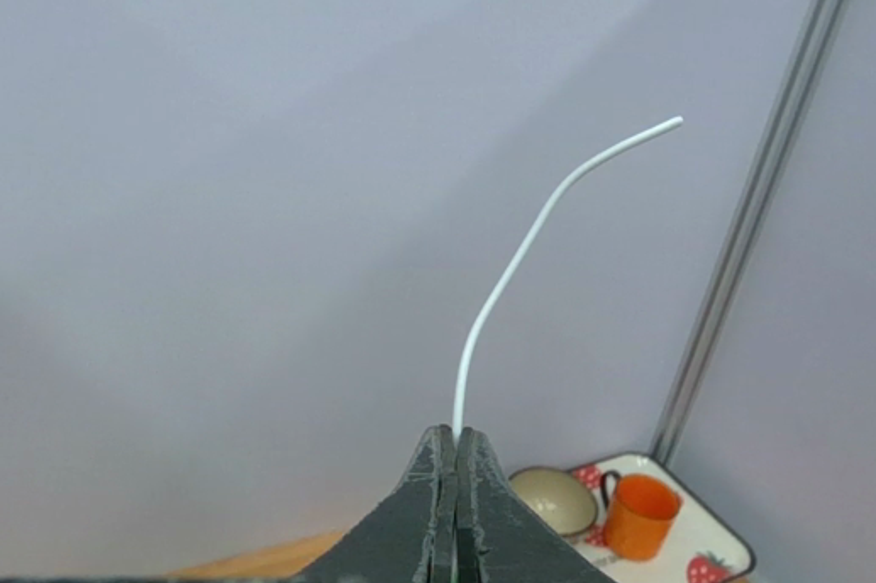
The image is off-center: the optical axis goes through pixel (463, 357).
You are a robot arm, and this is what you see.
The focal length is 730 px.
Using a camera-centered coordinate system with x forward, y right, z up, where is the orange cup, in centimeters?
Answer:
(100.9, 24.9, -20.0)
